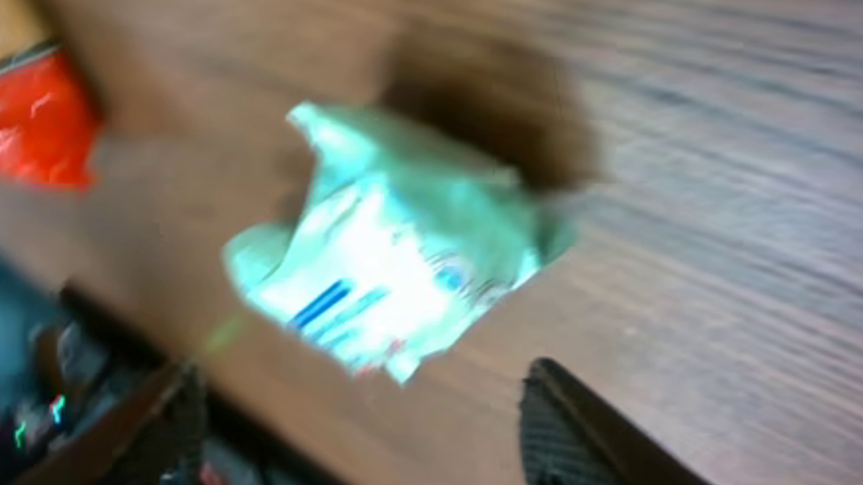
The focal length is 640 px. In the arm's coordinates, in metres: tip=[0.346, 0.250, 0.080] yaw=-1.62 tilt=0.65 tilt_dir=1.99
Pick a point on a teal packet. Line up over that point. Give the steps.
Teal packet: pixel (424, 235)
Where the gripper would land: (574, 102)
Error right in the picture ≈ -0.016 m
Error up in the picture ≈ -0.022 m
Picture right, in the arm's axes = (cos(yaw), sin(yaw)) = (cos(-1.62), sin(-1.62)) = (-0.049, -0.999)
Picture up, in the arm's axes = (-sin(yaw), cos(yaw)) = (0.999, -0.049)
Move = error right × picture right + error up × picture up = -0.016 × (-0.049, -0.999) + (-0.022) × (0.999, -0.049) = (-0.021, 0.017) m
Target = tip + move = (0.346, 0.250) + (-0.021, 0.017) = (0.325, 0.267) m
Length of the move = √((-0.021)² + 0.017²) = 0.027 m
Lined up before the move (within 0.02 m)? 0.027 ≥ 0.02, so no
